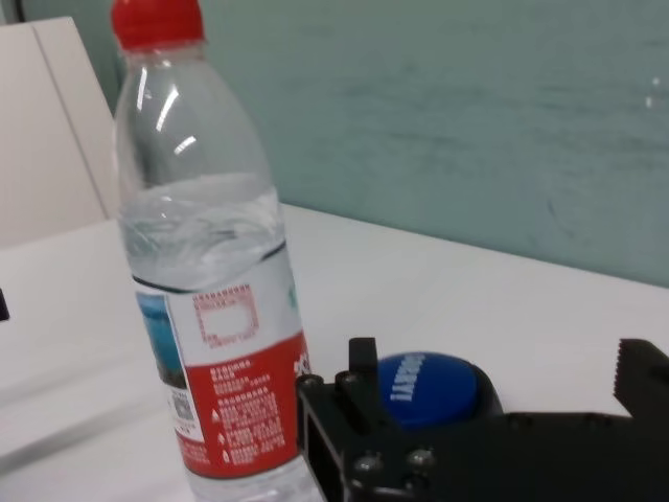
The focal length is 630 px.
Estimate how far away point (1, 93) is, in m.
1.025
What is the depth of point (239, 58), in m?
0.824
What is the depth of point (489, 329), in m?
0.428
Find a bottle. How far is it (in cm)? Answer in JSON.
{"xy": [201, 224], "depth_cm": 23.2}
